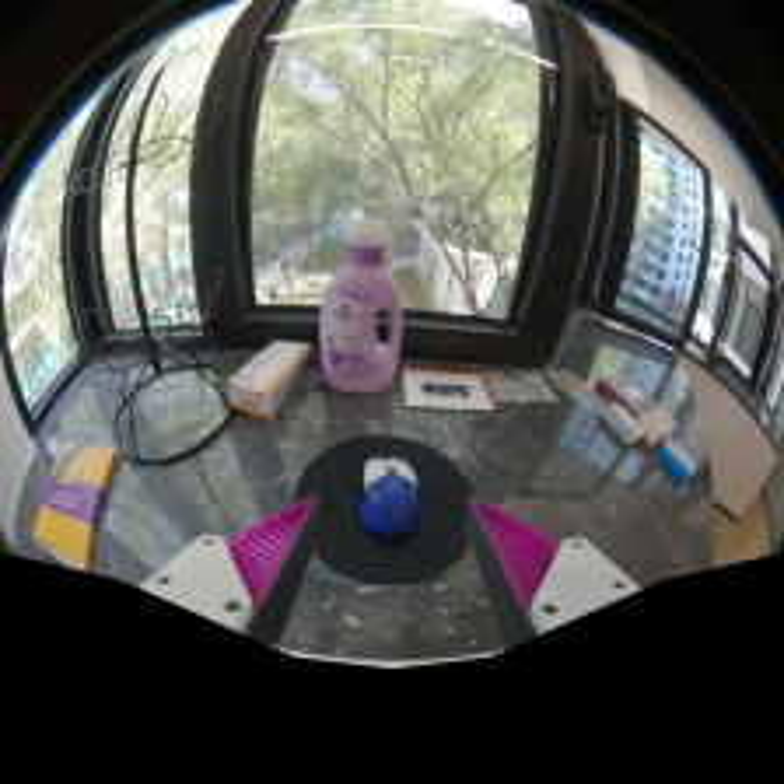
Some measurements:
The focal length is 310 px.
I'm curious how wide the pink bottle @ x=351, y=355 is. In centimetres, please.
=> A gripper closing on the pink bottle @ x=351, y=355 needs an opening of about 11.5 centimetres.
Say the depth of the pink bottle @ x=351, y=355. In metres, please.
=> The pink bottle @ x=351, y=355 lies at roughly 0.470 metres from the camera.
